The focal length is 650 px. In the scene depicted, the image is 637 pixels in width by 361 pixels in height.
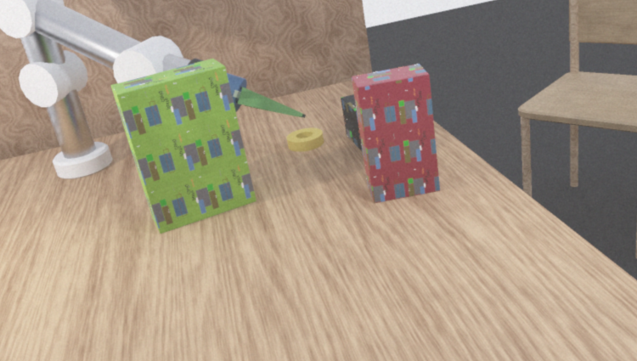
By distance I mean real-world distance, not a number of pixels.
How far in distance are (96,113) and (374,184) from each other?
83.4 cm

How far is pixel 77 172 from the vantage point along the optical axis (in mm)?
1238

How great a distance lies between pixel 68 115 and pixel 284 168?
431mm

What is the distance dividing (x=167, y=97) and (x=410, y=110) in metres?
0.34

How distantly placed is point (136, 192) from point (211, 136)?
0.26m

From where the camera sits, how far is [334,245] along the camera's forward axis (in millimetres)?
863

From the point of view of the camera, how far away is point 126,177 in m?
1.21

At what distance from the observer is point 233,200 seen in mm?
1008

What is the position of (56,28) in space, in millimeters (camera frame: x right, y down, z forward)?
(-448, -260, 1112)

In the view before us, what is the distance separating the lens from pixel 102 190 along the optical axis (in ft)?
3.84

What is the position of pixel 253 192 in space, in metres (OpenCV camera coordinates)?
(-0.102, 0.019, 1.018)

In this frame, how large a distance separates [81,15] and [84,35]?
4.8cm

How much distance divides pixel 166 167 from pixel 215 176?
7.5cm

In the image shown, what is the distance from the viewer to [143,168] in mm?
934

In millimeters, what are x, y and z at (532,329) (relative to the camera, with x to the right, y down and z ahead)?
(216, 150, 653)

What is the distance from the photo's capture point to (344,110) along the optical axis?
3.878 ft

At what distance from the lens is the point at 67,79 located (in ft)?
3.90

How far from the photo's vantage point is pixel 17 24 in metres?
1.13
